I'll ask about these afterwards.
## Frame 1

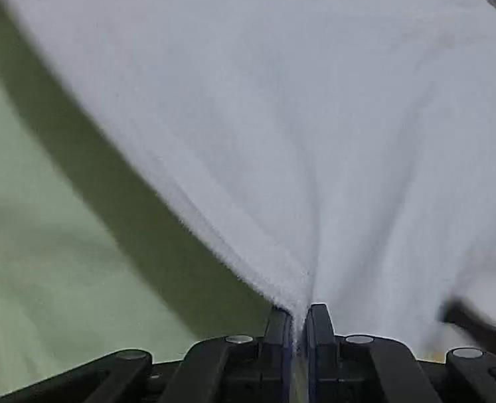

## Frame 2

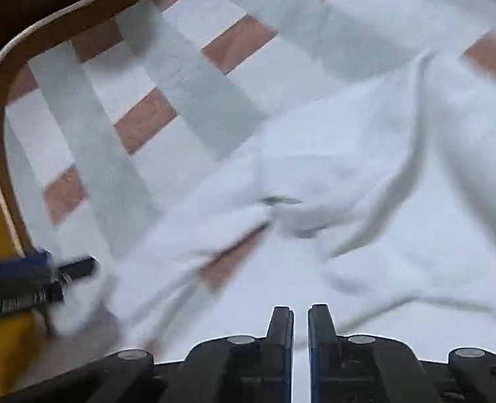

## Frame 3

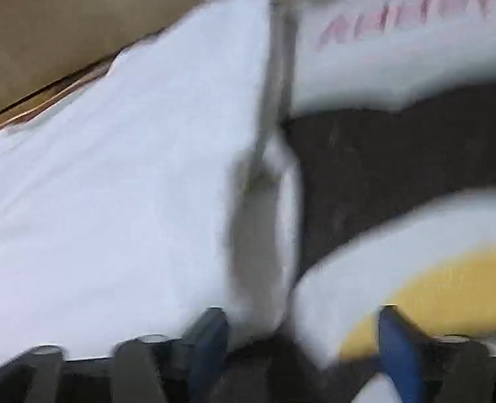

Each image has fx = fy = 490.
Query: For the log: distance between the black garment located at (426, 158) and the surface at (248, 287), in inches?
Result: 3.7
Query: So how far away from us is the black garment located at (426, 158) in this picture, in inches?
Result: 8.0
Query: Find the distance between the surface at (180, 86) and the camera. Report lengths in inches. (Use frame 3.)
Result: 13.0
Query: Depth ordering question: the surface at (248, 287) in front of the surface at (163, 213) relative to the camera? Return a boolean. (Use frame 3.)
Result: true
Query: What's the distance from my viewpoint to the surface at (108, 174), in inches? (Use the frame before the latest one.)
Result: 20.4
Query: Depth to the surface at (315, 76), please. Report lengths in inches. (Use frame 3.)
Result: 11.5
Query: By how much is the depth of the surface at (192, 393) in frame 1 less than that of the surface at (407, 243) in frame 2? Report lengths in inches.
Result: 10.1
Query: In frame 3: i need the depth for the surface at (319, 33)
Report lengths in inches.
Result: 12.8
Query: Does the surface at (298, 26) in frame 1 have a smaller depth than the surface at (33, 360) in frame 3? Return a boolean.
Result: false
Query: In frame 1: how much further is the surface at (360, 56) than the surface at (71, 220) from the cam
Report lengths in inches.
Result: 2.4
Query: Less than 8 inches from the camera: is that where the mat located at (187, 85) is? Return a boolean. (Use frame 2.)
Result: false
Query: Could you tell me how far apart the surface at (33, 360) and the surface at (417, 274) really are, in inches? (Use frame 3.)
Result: 5.2
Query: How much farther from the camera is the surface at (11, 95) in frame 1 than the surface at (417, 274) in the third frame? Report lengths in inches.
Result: 4.1
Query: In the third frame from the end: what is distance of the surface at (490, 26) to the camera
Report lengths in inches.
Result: 13.4
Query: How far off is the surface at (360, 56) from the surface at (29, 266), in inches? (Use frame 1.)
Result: 9.4
